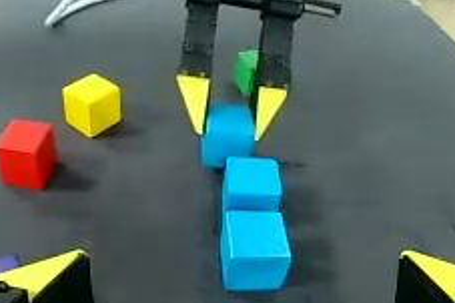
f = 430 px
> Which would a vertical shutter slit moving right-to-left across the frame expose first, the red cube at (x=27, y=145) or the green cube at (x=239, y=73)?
the green cube
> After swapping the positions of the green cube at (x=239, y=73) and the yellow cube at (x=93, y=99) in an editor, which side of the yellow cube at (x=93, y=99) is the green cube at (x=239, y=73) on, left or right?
left
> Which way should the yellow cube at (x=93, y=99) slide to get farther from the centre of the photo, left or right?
left
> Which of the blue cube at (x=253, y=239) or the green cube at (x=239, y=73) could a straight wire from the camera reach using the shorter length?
the blue cube
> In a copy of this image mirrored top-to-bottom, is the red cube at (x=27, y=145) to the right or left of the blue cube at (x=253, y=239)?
left
